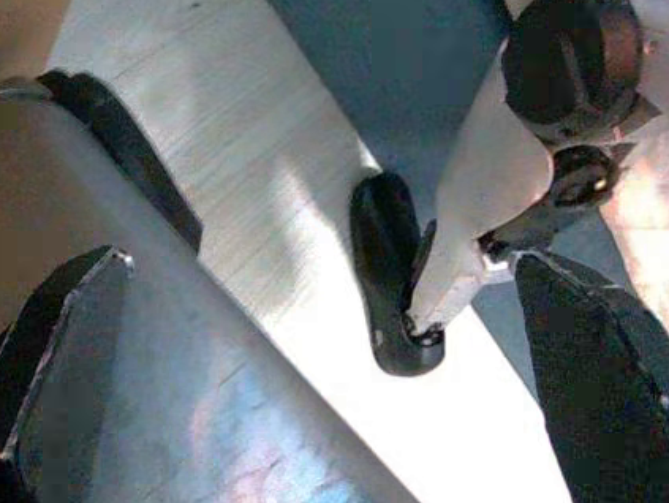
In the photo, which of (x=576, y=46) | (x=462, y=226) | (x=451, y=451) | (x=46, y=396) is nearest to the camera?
(x=46, y=396)

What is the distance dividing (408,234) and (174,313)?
53.2 centimetres

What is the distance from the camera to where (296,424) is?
0.377 ft

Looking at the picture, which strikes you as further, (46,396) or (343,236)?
(343,236)

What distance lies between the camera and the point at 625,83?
1.067ft

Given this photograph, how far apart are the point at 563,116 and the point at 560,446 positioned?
0.279 metres

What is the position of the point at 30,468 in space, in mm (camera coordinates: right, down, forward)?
(-34, 24, 72)

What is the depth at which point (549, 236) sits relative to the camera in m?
0.464

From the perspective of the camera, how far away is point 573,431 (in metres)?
0.099

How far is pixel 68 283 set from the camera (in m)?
0.090

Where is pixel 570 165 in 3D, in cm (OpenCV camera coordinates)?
(13.5, -5.0, 38.1)

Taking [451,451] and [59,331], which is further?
[451,451]

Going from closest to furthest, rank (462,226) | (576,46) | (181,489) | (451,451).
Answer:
1. (181,489)
2. (576,46)
3. (462,226)
4. (451,451)

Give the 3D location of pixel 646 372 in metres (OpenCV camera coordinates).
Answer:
(0.037, 0.014, 0.082)

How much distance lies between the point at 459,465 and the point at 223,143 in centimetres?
38.2

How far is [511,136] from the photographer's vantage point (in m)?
0.400

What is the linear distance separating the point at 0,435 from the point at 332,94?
25.75 inches

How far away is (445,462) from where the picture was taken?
0.643 m

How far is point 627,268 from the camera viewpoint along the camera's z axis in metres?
0.530

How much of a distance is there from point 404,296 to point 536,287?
51.7cm

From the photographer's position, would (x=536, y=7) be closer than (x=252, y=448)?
No

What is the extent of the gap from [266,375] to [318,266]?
488 mm

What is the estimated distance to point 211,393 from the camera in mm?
113
